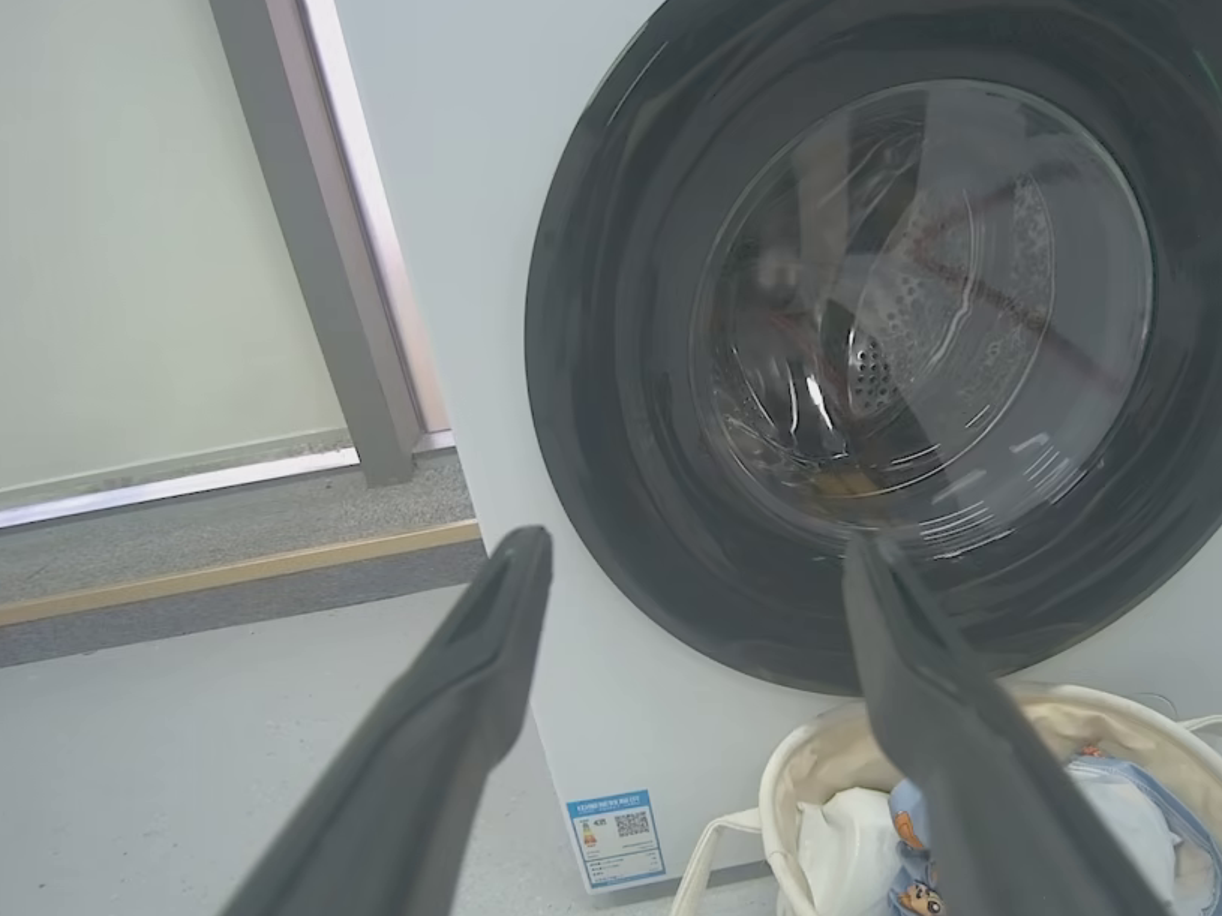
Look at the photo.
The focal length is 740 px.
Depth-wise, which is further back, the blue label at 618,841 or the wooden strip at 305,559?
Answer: The wooden strip
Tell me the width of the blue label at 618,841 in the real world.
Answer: 6.5 cm
